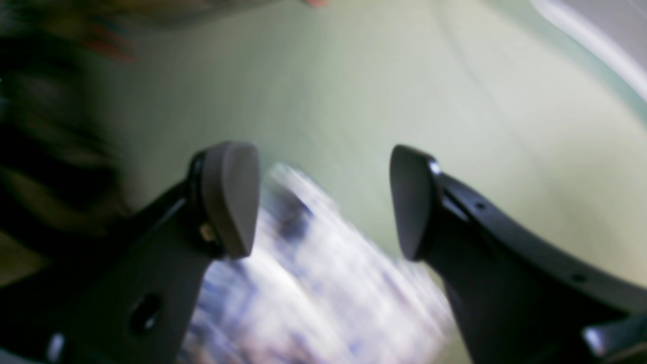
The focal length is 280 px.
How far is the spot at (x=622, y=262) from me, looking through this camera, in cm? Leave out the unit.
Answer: 27.6
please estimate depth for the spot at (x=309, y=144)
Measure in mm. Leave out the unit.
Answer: 321
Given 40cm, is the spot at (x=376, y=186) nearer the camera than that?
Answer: Yes
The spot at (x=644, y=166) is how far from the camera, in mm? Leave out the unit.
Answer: 327
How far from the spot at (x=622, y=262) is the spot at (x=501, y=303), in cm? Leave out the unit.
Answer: 34.5
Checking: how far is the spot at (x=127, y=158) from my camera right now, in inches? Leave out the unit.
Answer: 12.1
